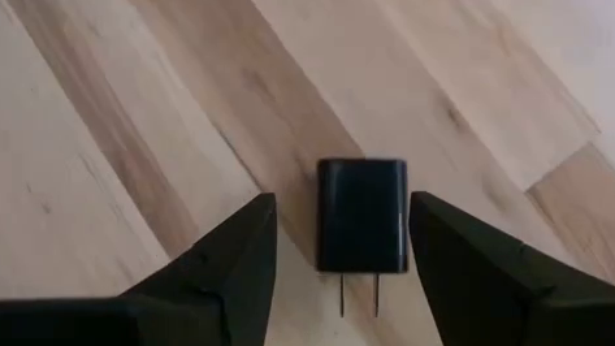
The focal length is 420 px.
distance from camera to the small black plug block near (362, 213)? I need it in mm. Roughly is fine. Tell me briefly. Maybe 140 mm.
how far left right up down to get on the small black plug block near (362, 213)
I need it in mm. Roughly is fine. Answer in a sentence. Move 5 mm to the right and 17 mm down to align with the small black plug block near (362, 213).
